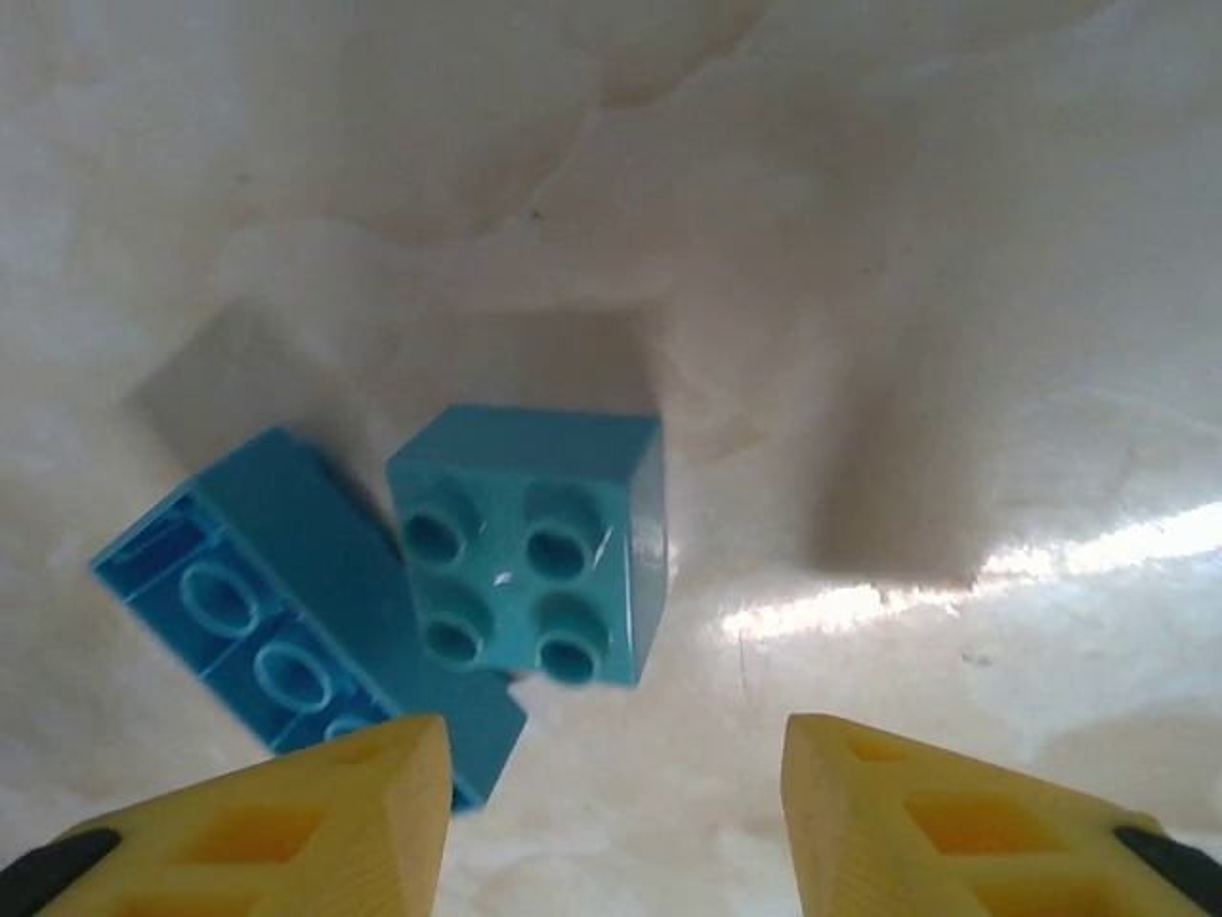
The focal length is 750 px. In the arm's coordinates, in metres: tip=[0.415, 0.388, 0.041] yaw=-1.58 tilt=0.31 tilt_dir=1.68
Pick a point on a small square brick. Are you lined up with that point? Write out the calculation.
Small square brick: at (537, 545)
Going straight down, the gripper lands at: (655, 648)
Offset right in the image ~ -0.012 m
Offset up in the image ~ 0.025 m
Image right, in the arm's axes = (cos(yaw), sin(yaw)) = (cos(-1.58), sin(-1.58)) = (-0.009, -1.000)
Image up, in the arm's axes = (-sin(yaw), cos(yaw)) = (1.000, -0.009)
Move = offset right * image right + offset up * image up = -0.012 * (-0.009, -1.000) + 0.025 * (1.000, -0.009) = (0.025, 0.012) m
Target = tip + move = (0.415, 0.388) + (0.025, 0.012) = (0.440, 0.400) m
Distance to move = sqrt(0.025**2 + 0.012**2) = 0.028 m
Lined up (within 0.02 m)? 0.028 >= 0.02, so no
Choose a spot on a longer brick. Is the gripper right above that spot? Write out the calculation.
Longer brick: at (270, 612)
Going straight down, the gripper lands at: (655, 648)
Offset right in the image ~ -0.055 m
Offset up in the image ~ 0.004 m
Image right, in the arm's axes = (cos(yaw), sin(yaw)) = (cos(-1.58), sin(-1.58)) = (-0.009, -1.000)
Image up, in the arm's axes = (-sin(yaw), cos(yaw)) = (1.000, -0.009)
Move = offset right * image right + offset up * image up = -0.055 * (-0.009, -1.000) + 0.004 * (1.000, -0.009) = (0.004, 0.055) m
Target = tip + move = (0.415, 0.388) + (0.004, 0.055) = (0.419, 0.443) m
Distance to move = sqrt(0.004**2 + 0.055**2) = 0.055 m
Lined up (within 0.02 m)? 0.055 >= 0.02, so no
